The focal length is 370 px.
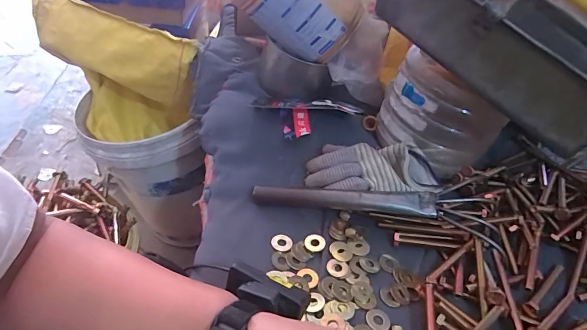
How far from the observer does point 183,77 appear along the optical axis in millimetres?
694

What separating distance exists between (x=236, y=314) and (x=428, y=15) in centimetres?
37.3

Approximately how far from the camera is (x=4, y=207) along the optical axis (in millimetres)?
297

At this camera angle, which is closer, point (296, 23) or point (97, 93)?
point (296, 23)

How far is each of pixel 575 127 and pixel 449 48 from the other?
15.2 cm

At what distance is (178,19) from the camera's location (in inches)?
37.59

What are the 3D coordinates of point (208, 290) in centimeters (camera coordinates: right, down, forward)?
(-6.8, 10.1, 29.7)

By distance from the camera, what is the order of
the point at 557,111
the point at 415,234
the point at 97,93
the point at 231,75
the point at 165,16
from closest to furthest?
1. the point at 557,111
2. the point at 415,234
3. the point at 231,75
4. the point at 97,93
5. the point at 165,16

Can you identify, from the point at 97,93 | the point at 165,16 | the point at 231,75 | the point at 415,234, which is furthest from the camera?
the point at 165,16

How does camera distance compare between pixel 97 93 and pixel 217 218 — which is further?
pixel 97 93

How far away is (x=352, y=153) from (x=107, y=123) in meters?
0.566

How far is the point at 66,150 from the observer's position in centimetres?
113.1

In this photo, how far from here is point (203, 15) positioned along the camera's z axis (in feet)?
4.753

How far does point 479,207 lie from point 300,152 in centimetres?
25.0

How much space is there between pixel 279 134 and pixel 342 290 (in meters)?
0.233

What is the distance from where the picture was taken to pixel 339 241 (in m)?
0.447

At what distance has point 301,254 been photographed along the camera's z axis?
42.7 cm

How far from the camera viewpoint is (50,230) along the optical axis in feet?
1.066

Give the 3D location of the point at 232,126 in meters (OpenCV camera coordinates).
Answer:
(-0.090, -0.057, 0.544)

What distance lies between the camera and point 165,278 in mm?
311

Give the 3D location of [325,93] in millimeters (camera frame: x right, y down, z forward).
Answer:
(53, -120, 619)

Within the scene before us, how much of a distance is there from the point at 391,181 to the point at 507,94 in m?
0.160

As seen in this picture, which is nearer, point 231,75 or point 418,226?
point 418,226
